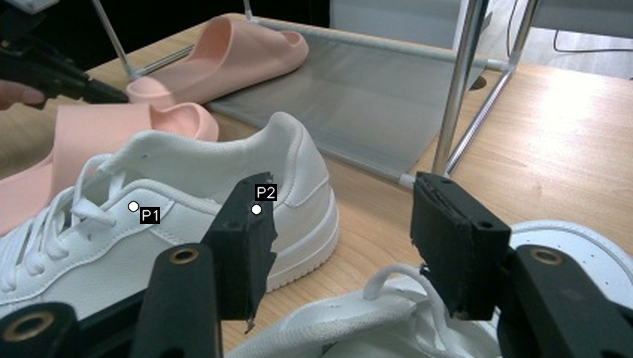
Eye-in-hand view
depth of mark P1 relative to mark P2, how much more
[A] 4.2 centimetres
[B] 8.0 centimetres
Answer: B
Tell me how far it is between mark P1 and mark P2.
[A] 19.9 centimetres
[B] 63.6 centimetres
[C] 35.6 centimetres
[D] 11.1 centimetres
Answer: D
